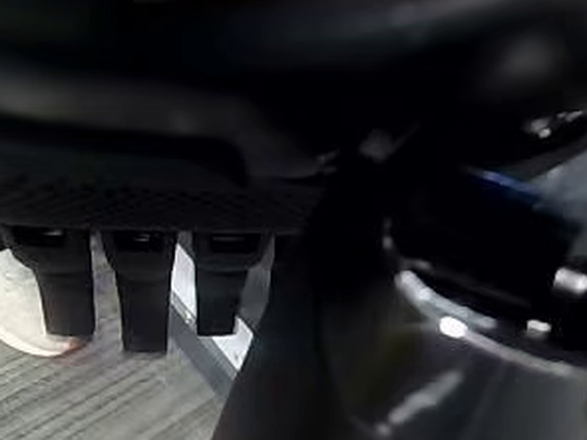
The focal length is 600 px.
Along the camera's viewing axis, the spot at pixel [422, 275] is 0.06 m out.
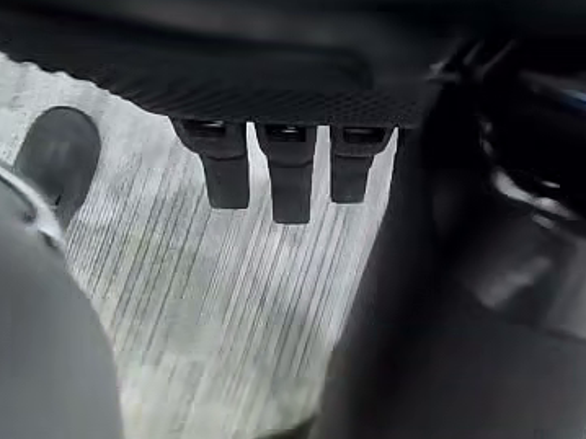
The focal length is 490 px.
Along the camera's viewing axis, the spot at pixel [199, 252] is 0.58 m out.
